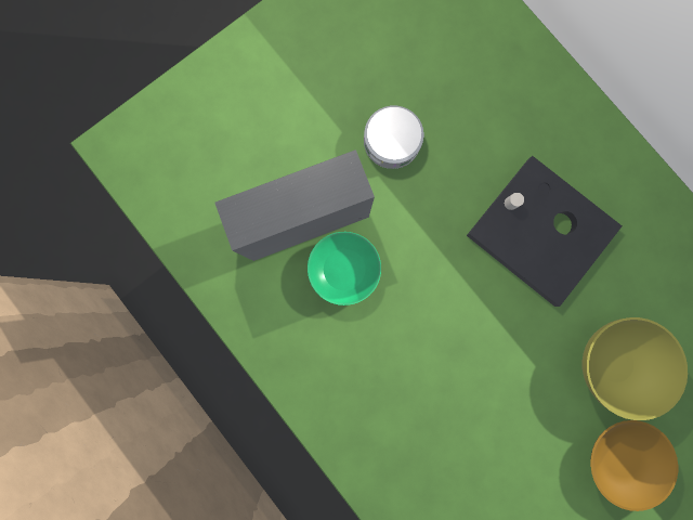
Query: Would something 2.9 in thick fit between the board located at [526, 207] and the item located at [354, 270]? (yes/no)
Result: Yes.
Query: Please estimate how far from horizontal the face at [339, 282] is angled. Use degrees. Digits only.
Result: 0
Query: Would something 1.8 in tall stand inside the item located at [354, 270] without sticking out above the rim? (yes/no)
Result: No.
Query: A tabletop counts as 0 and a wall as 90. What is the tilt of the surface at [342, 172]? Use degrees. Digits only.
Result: 0
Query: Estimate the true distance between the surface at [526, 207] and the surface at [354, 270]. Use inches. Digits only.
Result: 10.4
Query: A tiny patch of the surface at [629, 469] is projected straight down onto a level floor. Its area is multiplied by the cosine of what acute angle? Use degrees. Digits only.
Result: 0
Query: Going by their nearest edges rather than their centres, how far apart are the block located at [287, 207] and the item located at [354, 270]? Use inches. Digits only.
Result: 0.3
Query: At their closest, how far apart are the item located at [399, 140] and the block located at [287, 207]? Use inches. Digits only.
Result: 1.5
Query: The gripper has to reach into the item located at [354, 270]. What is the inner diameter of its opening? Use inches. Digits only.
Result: 4.0
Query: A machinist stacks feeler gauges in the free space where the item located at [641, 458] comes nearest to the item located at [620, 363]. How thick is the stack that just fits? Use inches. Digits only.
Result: 0.4
